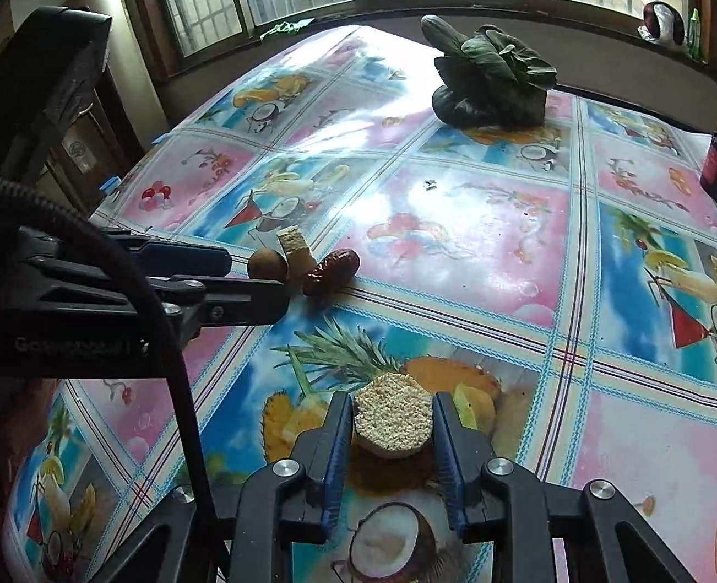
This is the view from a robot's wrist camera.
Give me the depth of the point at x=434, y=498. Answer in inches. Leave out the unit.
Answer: 4.1
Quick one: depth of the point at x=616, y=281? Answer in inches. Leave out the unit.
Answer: 5.7
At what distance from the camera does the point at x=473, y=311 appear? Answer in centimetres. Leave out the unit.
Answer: 15.3
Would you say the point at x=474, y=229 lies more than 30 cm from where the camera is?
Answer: no
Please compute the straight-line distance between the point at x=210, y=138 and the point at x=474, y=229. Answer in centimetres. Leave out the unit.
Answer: 32.5
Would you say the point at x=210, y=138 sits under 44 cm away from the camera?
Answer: yes
